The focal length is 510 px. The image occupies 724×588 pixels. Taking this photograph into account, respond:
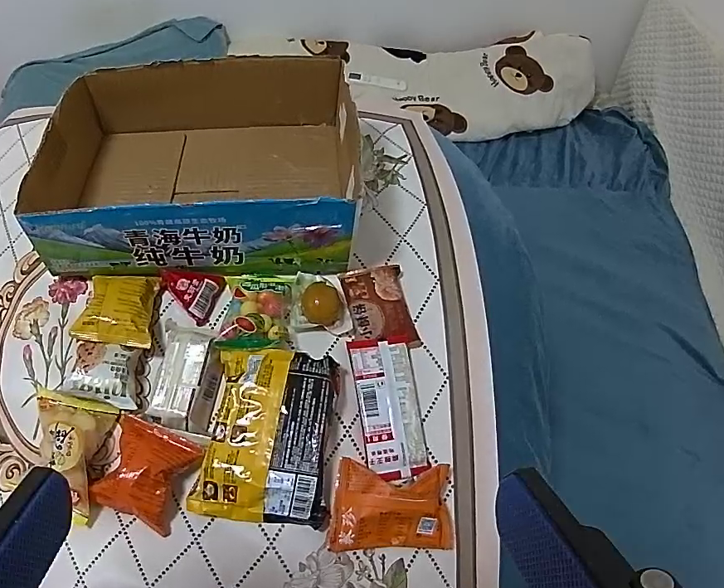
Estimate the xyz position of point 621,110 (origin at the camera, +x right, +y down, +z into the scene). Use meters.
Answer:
(0.781, -0.539, 1.317)

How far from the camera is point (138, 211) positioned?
0.436 m

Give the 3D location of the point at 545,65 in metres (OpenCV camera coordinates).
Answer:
(0.509, -0.610, 1.233)

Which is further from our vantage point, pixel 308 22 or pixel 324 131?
pixel 308 22

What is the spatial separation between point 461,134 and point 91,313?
1.013 meters

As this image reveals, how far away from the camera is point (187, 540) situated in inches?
16.85

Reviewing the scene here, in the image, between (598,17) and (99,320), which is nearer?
(99,320)

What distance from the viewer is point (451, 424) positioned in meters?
0.537

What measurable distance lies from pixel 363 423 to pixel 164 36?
1.253m

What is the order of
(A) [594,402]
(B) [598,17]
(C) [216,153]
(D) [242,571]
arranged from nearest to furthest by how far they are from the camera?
(D) [242,571] → (C) [216,153] → (A) [594,402] → (B) [598,17]

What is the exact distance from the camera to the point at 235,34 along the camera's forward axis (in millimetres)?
1314

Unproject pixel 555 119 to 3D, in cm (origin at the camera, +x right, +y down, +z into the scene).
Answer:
(53.1, -46.7, 127.0)

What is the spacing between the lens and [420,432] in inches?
20.59

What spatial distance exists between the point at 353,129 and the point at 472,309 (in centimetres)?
24.6

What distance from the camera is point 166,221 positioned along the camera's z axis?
45.5 cm

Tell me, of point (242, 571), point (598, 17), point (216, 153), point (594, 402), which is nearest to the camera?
point (242, 571)

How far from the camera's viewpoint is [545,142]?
4.153 ft

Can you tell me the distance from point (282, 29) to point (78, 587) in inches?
54.99

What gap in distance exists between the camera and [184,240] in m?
0.483

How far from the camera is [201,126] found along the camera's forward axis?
0.649 m

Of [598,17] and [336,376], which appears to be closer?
[336,376]

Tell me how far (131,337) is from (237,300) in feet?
0.393

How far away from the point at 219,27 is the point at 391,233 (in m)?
1.037
